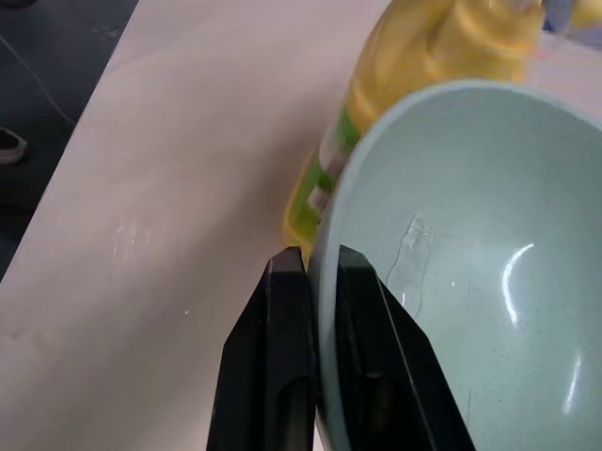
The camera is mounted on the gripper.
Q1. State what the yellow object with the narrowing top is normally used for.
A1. Holding and pouring a liquid

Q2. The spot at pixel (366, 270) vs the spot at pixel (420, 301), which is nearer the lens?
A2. The spot at pixel (366, 270).

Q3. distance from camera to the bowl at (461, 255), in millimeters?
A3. 137mm.

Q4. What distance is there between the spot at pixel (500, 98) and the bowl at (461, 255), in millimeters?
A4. 57mm.

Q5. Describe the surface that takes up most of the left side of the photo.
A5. It is a pale, whitish, smooth tabletop with a slight shine.

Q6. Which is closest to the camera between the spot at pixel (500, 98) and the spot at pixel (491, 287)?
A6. The spot at pixel (500, 98).

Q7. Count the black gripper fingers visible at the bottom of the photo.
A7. There are two black gripper fingers.

